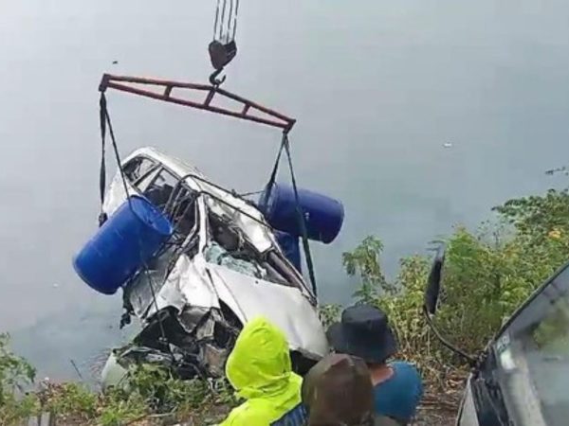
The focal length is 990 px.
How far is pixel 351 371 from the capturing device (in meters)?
2.50

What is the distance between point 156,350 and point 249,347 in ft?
11.9

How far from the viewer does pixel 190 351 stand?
20.5 feet

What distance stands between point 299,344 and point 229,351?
0.49 m

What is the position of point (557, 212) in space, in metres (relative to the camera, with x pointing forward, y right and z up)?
(8.31, 2.26, 0.00)

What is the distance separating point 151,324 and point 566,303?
432 cm

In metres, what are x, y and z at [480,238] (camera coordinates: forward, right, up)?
(7.53, 1.48, -0.19)

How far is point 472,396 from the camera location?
282 cm

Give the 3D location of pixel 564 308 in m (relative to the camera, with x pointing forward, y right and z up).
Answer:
(2.67, 0.75, -0.25)

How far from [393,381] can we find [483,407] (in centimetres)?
60

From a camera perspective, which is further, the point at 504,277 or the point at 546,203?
the point at 546,203

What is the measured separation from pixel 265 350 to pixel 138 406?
2.65m

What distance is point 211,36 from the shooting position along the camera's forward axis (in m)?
17.4

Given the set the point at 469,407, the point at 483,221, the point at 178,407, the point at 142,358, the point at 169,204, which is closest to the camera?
the point at 469,407

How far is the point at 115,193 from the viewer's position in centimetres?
862

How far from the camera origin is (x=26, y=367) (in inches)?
231

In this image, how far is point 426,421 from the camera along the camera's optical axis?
16.0 ft

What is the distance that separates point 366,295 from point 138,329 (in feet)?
6.26

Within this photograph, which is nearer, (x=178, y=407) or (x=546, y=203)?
(x=178, y=407)

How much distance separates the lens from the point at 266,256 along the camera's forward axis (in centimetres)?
707

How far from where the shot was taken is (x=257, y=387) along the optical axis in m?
3.11

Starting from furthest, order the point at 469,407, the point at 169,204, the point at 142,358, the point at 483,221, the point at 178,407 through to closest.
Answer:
the point at 483,221 → the point at 169,204 → the point at 142,358 → the point at 178,407 → the point at 469,407

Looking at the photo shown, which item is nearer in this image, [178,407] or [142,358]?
[178,407]
